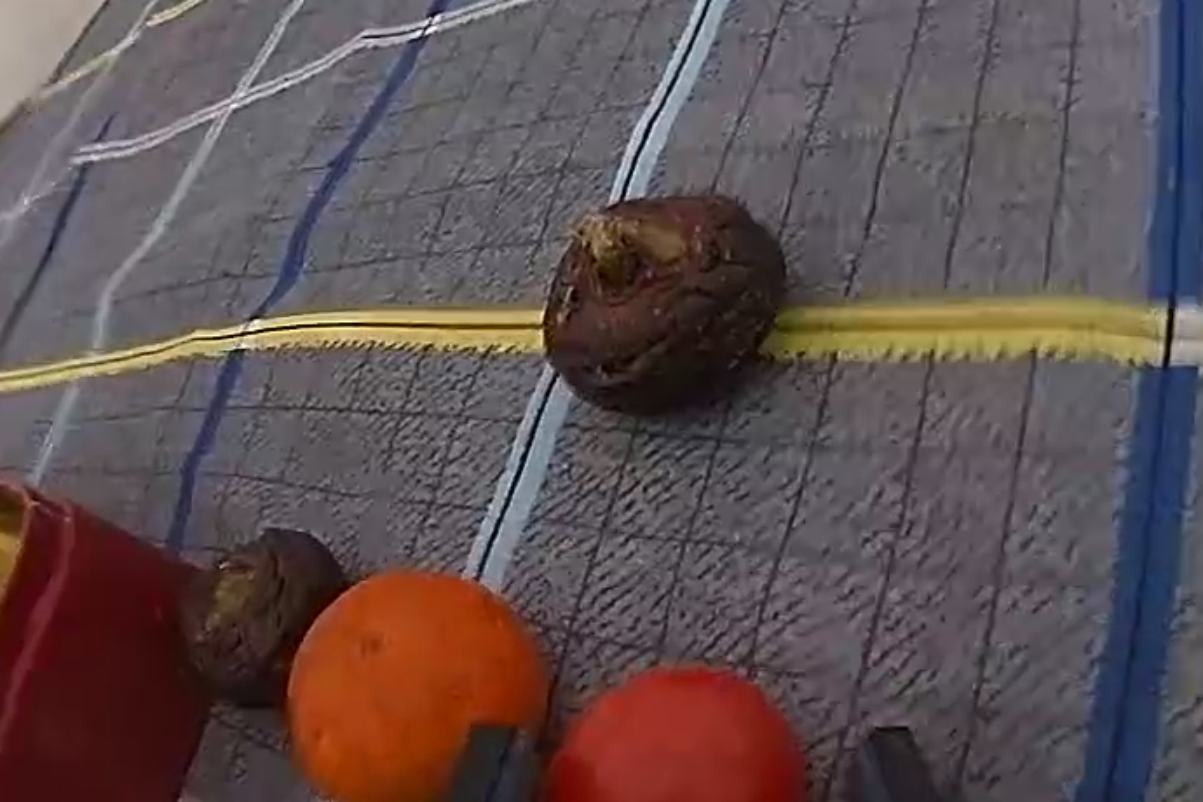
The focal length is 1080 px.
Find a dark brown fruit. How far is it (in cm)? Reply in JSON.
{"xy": [670, 290], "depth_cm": 15.5}
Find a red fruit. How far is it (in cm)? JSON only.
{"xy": [679, 785], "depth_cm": 11.4}
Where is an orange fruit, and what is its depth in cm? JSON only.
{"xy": [408, 659], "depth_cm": 14.0}
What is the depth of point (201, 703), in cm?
19.7
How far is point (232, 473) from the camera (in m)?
0.228
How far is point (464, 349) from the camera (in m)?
0.205
